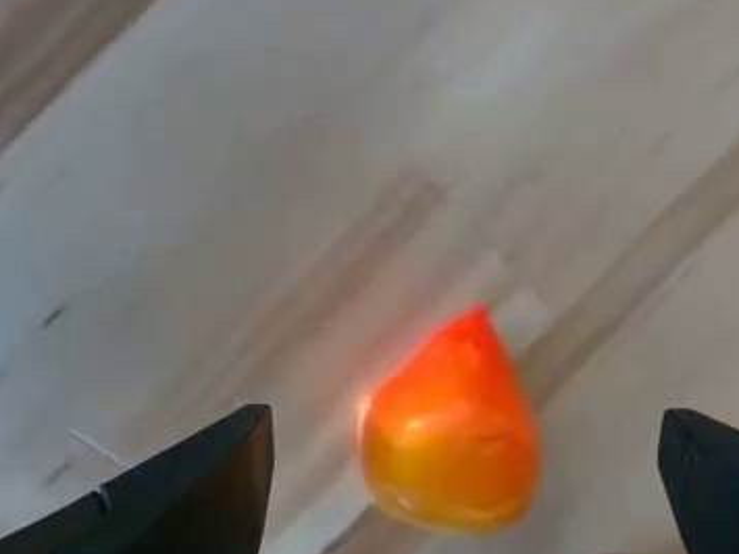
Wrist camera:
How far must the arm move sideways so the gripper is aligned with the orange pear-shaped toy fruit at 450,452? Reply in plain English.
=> Close to 0.3 cm to the left.
